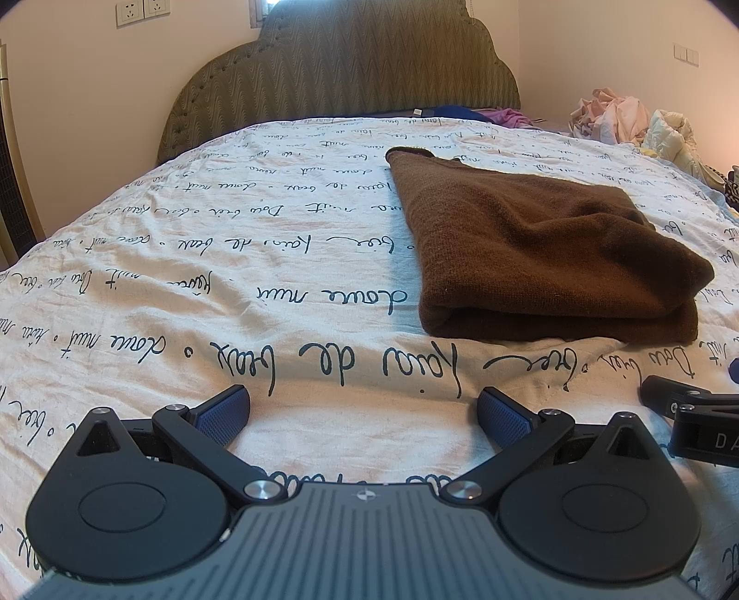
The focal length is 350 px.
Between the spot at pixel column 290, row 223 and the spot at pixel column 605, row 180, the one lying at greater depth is the spot at pixel column 605, row 180.
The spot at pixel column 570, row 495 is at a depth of 5.3 centimeters.
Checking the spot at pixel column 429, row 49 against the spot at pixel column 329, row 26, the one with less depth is the spot at pixel column 329, row 26.
